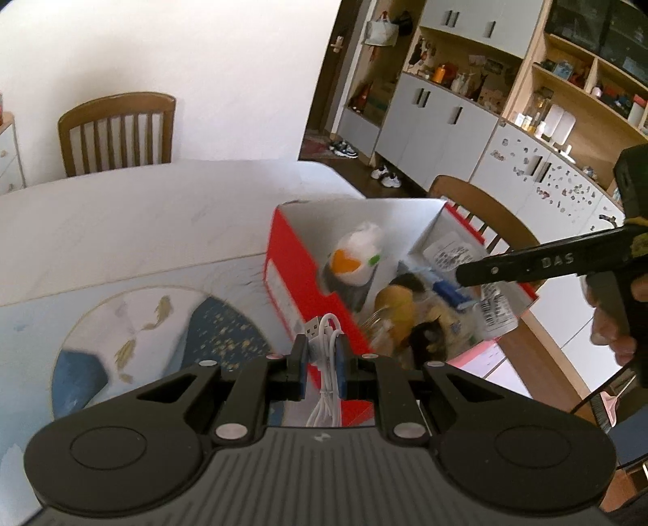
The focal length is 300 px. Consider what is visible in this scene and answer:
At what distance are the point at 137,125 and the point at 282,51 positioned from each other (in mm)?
615

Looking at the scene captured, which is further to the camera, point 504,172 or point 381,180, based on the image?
point 381,180

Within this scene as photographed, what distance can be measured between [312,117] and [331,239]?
2968 millimetres

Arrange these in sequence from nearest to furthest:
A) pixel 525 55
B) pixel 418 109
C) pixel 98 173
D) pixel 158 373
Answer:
pixel 158 373, pixel 98 173, pixel 525 55, pixel 418 109

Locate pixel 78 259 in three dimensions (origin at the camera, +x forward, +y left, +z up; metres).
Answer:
(0.306, 0.327, 0.016)

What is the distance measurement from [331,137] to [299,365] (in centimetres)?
312.7

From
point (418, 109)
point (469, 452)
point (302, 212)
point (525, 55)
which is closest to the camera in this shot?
point (469, 452)

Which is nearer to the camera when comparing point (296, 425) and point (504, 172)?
point (296, 425)

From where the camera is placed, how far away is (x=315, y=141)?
2.778m

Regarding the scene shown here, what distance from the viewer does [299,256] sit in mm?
275

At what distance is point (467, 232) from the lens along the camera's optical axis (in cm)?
40.4

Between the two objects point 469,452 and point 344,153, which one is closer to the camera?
point 469,452

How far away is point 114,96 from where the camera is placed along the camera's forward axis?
72.8 cm

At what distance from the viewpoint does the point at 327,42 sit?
0.983 meters

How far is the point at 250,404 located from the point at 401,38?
302.4cm

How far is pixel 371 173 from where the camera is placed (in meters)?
2.498

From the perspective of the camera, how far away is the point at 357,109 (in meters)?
2.609

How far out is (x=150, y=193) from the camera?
0.437 meters

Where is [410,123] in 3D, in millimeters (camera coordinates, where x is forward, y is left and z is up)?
(2123, -675, 1166)

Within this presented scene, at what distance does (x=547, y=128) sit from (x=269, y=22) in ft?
5.831

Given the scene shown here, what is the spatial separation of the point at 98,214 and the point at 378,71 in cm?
280.2

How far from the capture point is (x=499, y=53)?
140.7cm

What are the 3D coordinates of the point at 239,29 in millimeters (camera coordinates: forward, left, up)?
(792, 299, 857)
